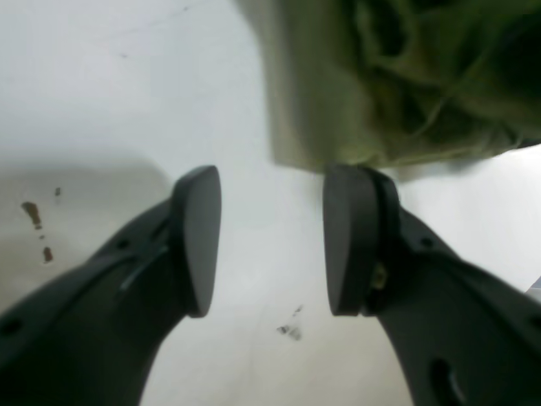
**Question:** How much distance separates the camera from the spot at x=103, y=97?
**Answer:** 15.0 centimetres

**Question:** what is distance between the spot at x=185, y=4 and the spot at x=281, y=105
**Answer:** 6.5 centimetres

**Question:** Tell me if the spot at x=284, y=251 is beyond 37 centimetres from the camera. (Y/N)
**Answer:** N

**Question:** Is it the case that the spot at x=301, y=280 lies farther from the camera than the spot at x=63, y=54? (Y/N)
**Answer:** Y

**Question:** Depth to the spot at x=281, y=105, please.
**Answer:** 18.4 centimetres

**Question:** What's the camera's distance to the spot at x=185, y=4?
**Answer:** 17.0 centimetres

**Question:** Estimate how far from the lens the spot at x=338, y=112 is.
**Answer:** 19.5 centimetres

